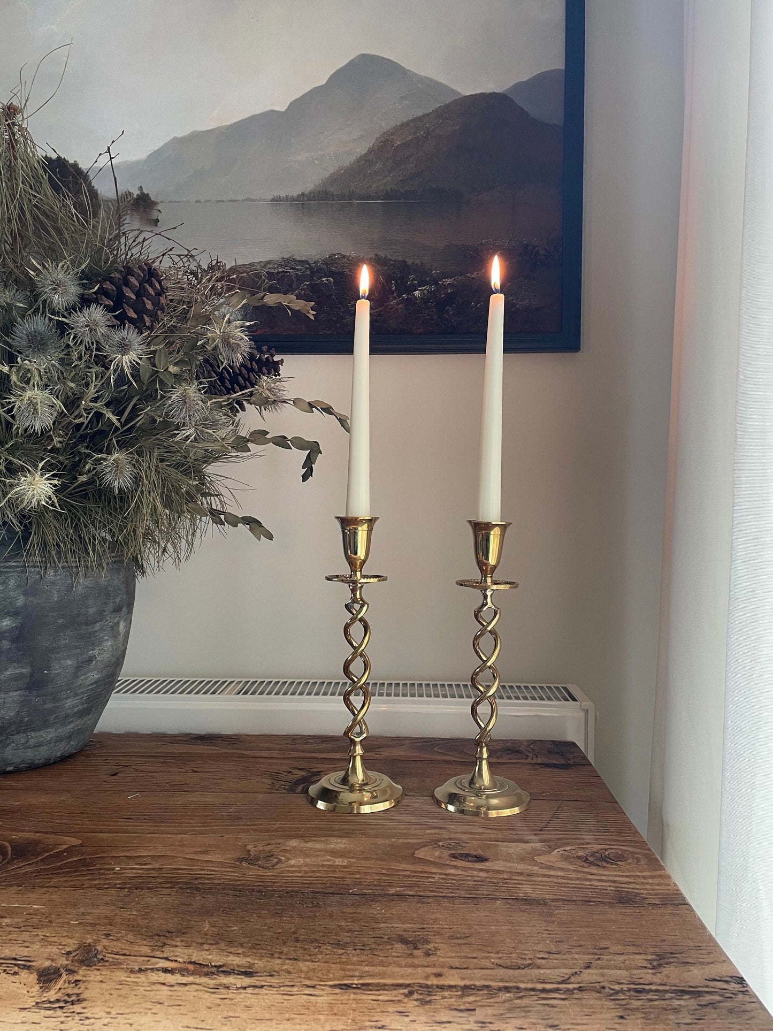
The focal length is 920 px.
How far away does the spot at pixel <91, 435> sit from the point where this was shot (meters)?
Maybe 0.780 m.
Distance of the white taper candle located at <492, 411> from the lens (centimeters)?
75.4 cm or so.
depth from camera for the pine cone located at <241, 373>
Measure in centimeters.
Depth: 83.4 cm.
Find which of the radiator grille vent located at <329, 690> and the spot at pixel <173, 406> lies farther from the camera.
The radiator grille vent located at <329, 690>, it's more distant.
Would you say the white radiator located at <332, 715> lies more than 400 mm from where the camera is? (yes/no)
Yes.
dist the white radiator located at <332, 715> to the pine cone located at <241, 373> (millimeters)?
Estimated: 370 mm.
